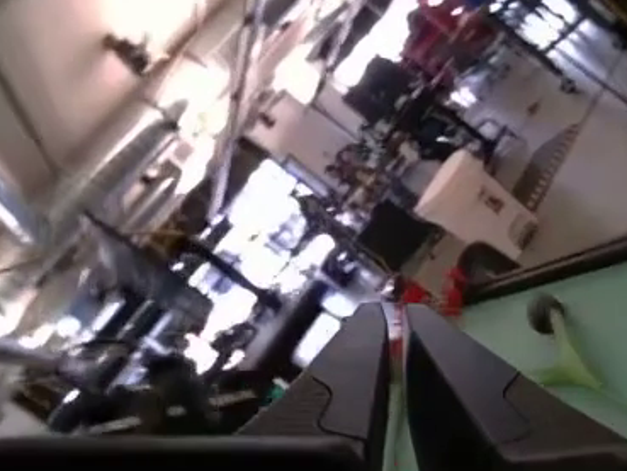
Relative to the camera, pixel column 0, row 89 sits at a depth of 3.29 m.
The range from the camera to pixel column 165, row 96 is 4.81 m.
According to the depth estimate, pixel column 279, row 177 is 5.23 m from the camera.
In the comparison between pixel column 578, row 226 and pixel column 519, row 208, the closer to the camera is pixel column 578, row 226.
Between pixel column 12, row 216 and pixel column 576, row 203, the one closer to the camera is pixel column 576, row 203.
